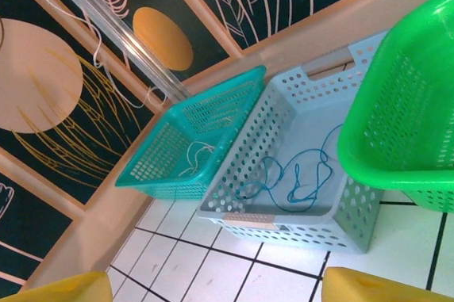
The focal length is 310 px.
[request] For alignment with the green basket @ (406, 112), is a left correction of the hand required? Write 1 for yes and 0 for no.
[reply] 0
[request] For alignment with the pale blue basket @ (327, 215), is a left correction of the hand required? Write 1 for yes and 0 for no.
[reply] 0
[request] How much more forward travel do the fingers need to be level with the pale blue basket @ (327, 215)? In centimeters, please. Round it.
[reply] about 16 centimeters
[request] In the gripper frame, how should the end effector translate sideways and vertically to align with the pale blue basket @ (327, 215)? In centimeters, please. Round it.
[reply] 10 centimeters right and 9 centimeters down
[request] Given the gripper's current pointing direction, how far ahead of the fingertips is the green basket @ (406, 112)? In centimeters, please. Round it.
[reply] about 27 centimeters
